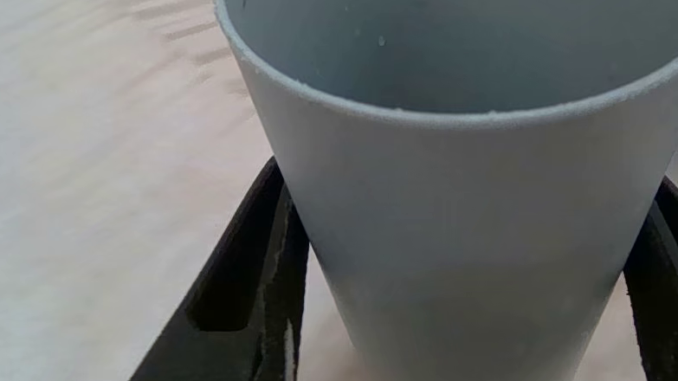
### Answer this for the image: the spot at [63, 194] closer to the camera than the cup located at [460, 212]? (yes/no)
No

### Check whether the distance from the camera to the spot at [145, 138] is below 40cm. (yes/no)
Yes

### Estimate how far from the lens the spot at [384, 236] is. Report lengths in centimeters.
7.7cm

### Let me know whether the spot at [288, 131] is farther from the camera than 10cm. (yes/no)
No

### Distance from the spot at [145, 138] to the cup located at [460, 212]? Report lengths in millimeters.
179mm

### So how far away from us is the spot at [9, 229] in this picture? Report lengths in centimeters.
18.9cm

